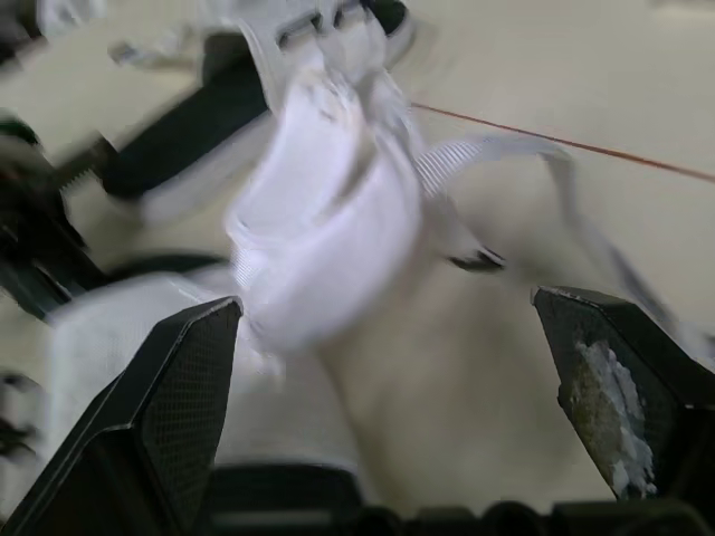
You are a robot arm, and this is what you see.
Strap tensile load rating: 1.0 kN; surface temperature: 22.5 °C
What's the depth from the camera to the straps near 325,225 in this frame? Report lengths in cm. 13cm
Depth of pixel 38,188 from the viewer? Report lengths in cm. 20cm
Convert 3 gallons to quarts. 12 quarts
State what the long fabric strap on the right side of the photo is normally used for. A strap like that is normally used for fastening, tightening or carrying something.
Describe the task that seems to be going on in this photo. The gripper seems to be reaching with open jaws toward soft white items on a pale surface, perhaps to pick one up.
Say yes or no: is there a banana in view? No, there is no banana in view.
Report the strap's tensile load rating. The strap's tensile load rating is 1.0 kN.
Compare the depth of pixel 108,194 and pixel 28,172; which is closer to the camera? pixel 28,172
